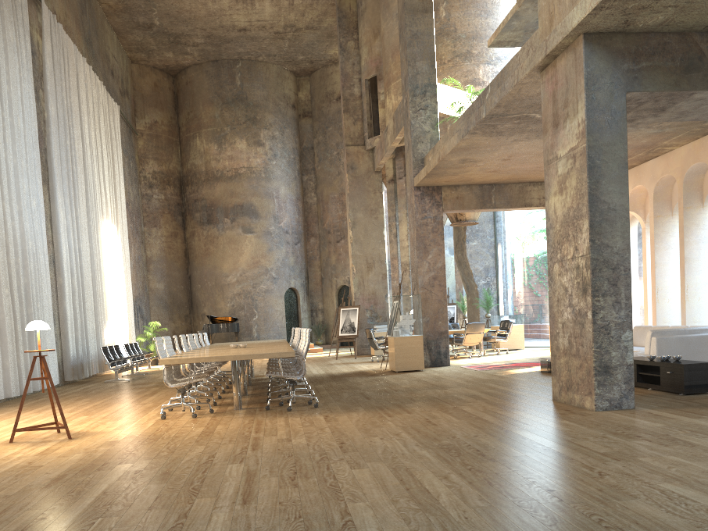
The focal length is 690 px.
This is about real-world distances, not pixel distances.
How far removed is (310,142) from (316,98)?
5.78ft

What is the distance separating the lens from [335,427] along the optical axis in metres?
6.92

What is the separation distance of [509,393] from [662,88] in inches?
159

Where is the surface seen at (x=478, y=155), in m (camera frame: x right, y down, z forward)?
(2.17, -1.89, 12.38)

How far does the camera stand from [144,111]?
28.2 metres

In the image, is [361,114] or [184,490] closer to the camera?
[184,490]

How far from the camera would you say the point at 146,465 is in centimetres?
547

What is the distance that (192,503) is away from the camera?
163 inches

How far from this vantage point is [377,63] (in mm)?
21580

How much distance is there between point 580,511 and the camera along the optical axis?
3.52 meters

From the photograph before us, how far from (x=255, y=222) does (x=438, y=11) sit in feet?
40.0

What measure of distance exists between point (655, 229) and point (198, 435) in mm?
10193

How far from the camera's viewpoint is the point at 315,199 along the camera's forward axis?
30.2 metres

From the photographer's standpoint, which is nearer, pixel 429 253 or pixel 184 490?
pixel 184 490

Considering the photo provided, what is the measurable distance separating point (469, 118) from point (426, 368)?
537cm

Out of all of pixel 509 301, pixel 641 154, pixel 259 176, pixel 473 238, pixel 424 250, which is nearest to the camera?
pixel 641 154

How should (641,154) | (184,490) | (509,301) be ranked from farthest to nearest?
(509,301)
(641,154)
(184,490)

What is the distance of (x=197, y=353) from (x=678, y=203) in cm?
895

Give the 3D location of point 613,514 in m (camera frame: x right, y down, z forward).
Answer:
(1.35, 1.29, 3.42)

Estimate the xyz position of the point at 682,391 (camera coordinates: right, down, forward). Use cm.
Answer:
(385, 147, 791)

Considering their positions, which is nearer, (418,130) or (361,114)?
(418,130)

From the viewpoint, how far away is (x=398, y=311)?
169ft

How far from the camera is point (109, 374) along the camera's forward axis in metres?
18.8
